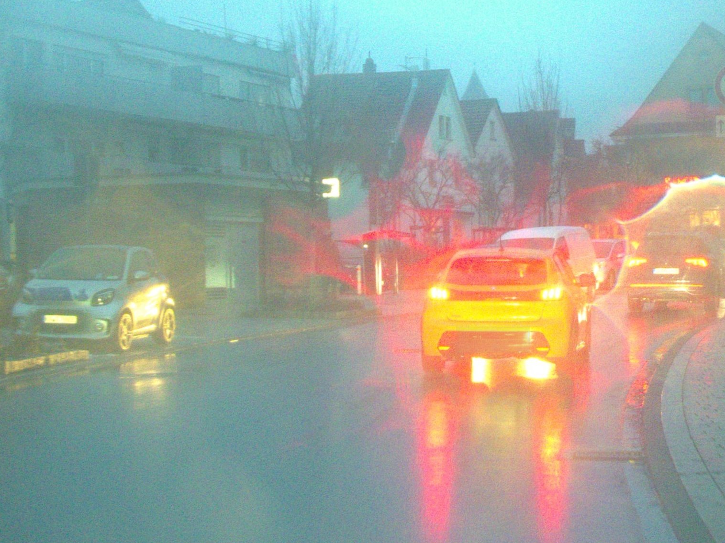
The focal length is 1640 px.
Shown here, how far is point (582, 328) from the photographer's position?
17.3m

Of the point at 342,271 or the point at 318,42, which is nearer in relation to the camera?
the point at 318,42

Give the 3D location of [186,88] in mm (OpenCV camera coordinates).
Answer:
(-6969, -7210, 65049)

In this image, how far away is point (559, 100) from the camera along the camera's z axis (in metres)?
46.8

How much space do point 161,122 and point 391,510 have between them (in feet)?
181

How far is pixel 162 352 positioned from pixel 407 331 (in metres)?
7.13

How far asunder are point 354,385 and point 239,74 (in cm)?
5269

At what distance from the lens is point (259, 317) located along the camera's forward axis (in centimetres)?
3330

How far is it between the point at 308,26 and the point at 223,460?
2367 centimetres

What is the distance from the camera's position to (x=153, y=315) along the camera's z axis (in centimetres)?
2416

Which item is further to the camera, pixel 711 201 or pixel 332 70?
pixel 332 70

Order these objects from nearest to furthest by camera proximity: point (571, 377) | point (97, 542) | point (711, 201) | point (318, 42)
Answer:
point (97, 542), point (571, 377), point (711, 201), point (318, 42)

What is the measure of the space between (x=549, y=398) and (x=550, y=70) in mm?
30613

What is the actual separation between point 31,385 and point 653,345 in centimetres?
1408

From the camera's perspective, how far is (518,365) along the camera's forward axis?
17304mm

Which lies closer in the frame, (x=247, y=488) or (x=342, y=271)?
(x=247, y=488)

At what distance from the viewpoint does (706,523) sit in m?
8.84

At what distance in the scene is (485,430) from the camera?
17397 millimetres

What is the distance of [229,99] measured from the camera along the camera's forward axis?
6531 cm

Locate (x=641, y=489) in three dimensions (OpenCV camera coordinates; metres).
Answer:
(1.72, 1.34, 10.11)

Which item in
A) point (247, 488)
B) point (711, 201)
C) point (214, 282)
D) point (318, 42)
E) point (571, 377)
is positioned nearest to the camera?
point (247, 488)

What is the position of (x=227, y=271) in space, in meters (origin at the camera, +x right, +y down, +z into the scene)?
(-3.11, -0.01, 37.67)

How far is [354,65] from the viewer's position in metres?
34.2
